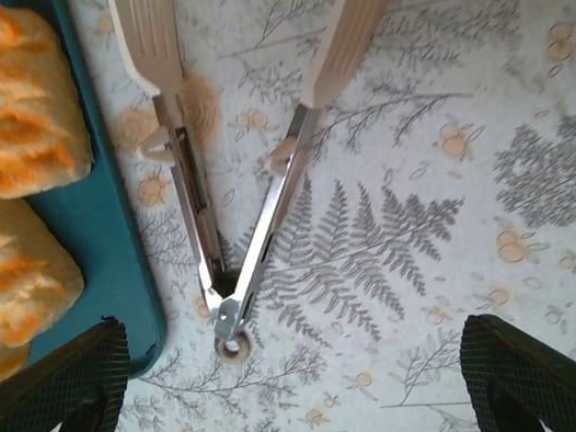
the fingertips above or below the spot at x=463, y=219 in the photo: below
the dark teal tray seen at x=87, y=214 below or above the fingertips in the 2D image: above
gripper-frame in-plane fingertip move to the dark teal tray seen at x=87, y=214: 5.3 inches to the left, 2.6 inches down
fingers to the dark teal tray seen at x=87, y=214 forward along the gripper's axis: 6.9 inches
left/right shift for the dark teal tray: 5.3 inches to the left
